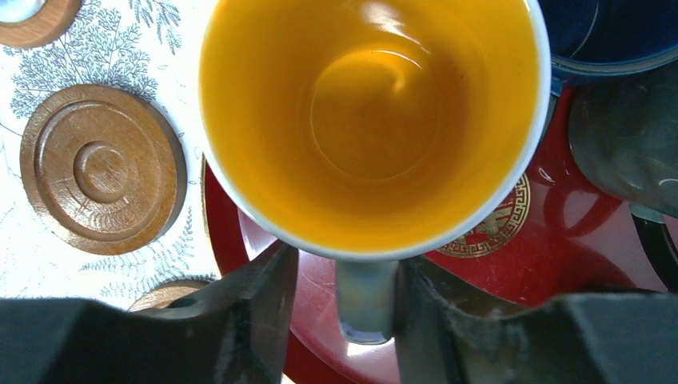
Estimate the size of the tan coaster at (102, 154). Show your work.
Physical size ≈ 10.8 cm
Edge pixels: (57, 92), (147, 243)
Size in the image = √((147 - 57)² + (243 - 92)²) = 176 px
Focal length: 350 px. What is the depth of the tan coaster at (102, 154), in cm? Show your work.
Distance = focal length × physical size / size in the image = 350 × 10.8 / 176 = 21.5 cm
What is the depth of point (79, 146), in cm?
22.1
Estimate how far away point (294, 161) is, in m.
0.12
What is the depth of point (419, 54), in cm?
13.3
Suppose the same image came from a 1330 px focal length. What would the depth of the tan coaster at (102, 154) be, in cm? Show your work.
Distance = focal length × physical size / size in the image = 1330 × 10.8 / 176 = 81.6 cm
